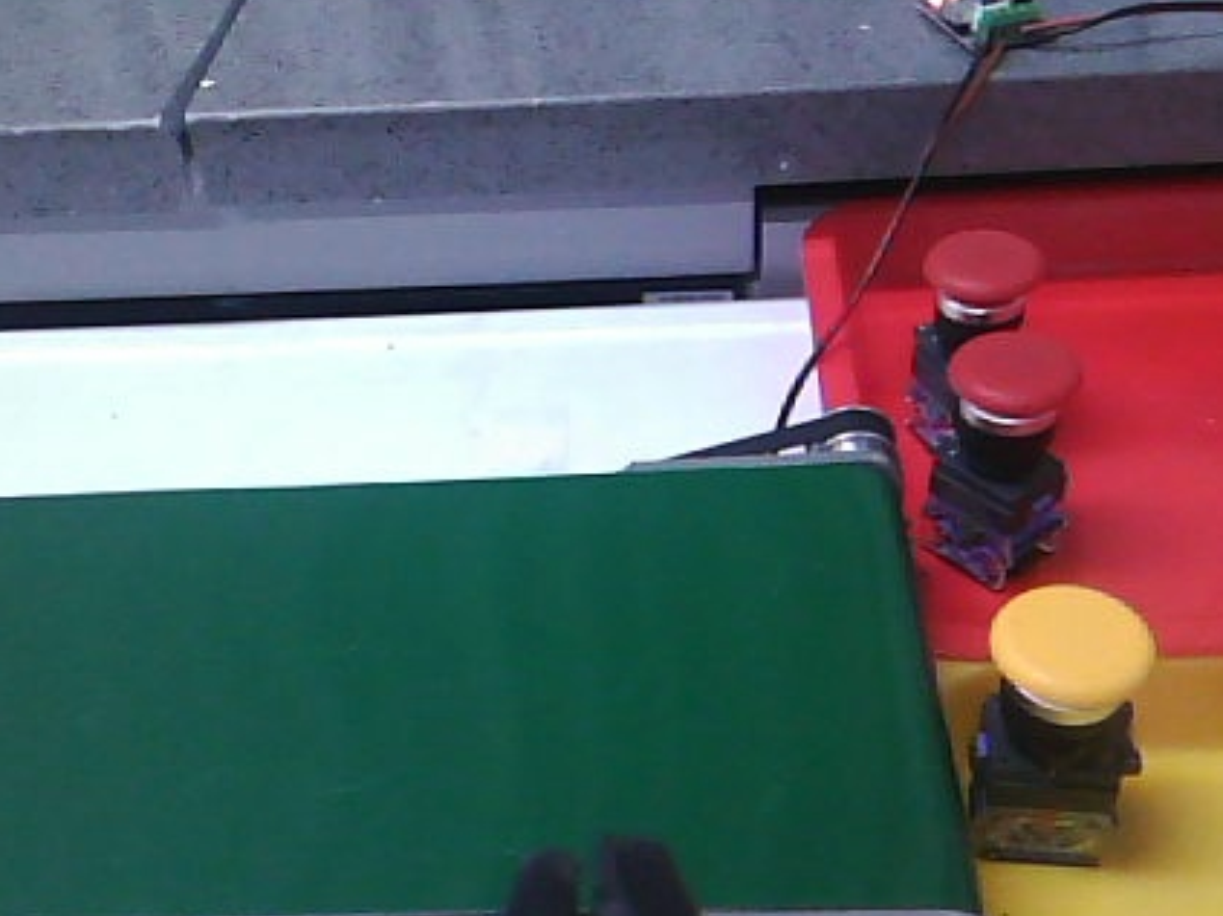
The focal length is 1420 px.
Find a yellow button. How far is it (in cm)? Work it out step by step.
Pixel: (1076, 648)
Edge pixels: (997, 611), (1139, 682)
Size in the image = √((1139 − 997)² + (682 − 611)²) = 159 px
True size ≈ 3.7 cm
Distance = focal length × true size / size in the image = 1420 × 3.7 / 159 = 33.0 cm
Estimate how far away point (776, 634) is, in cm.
36.2
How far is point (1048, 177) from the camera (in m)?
0.56
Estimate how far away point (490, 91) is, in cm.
54.0
